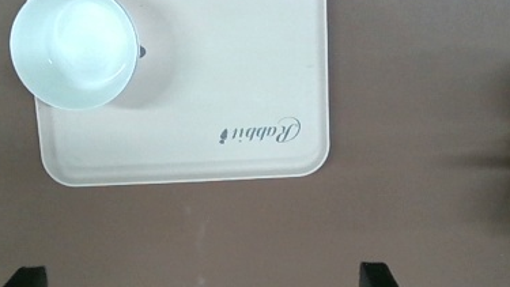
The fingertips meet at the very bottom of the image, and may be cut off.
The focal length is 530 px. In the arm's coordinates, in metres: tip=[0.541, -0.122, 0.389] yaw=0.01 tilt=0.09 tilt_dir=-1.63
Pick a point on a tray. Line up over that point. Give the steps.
Tray: pixel (235, 85)
Where the gripper would land: (232, 67)
Error right in the image ~ 0.004 m
Error up in the image ~ -0.018 m
Image right, in the arm's axes = (cos(yaw), sin(yaw)) = (cos(0.01), sin(0.01)) = (1.000, 0.010)
Image up, in the arm's axes = (-sin(yaw), cos(yaw)) = (-0.010, 1.000)
Move = error right * image right + error up * image up = 0.004 * (1.000, 0.010) + (-0.018) * (-0.010, 1.000) = (0.004, -0.018) m
New position = tip + move = (0.541, -0.122) + (0.004, -0.018) = (0.545, -0.140) m
Distance to move = sqrt(0.004**2 + (-0.018)**2) = 0.018 m
Lined up to begin with (within 0.02 m)? 0.018 < 0.02, so yes
